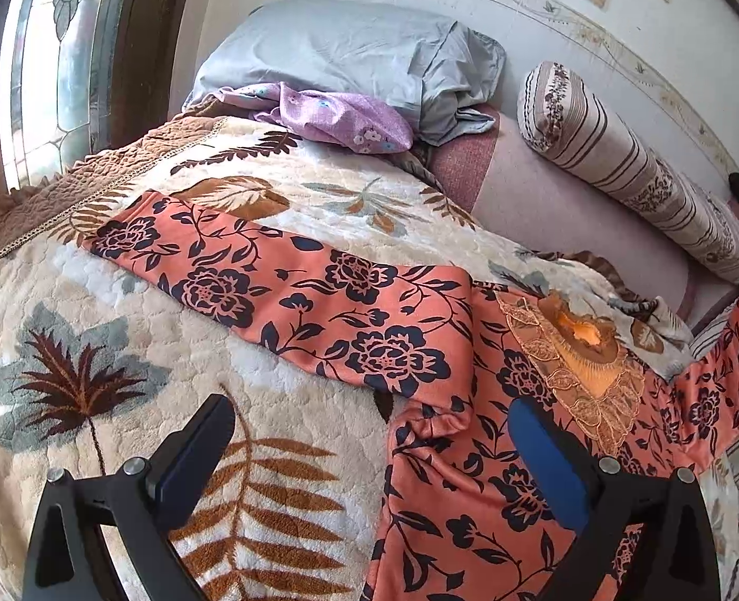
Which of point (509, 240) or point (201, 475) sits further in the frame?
point (509, 240)

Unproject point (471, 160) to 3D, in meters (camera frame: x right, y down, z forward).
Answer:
(0.178, -0.245, 0.509)

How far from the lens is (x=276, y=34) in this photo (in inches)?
19.42

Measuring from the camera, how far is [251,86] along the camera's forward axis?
451 mm

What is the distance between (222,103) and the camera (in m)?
0.46

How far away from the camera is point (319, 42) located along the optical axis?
0.48 m

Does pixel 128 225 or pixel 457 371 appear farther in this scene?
pixel 128 225

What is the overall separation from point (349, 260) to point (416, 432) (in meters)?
0.17

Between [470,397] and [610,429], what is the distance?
22.1 cm

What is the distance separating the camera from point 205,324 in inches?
8.40

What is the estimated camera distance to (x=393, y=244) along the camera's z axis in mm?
350

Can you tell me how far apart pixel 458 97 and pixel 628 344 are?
0.53 metres

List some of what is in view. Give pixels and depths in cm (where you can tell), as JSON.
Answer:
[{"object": "striped bolster", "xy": [627, 168], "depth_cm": 37.7}, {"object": "leaf-patterned blanket", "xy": [107, 353], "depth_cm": 16.3}, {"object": "grey pillow", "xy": [349, 64], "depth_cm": 47.6}, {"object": "purple cloth", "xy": [339, 116], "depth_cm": 41.9}, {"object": "window", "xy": [55, 74]}]

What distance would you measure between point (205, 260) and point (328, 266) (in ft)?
0.36

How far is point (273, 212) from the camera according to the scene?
1.104ft

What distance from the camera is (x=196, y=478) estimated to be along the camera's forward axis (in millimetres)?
71

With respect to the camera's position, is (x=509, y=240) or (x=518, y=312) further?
(x=509, y=240)

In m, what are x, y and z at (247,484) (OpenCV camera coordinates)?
(-0.065, 0.098, 0.143)
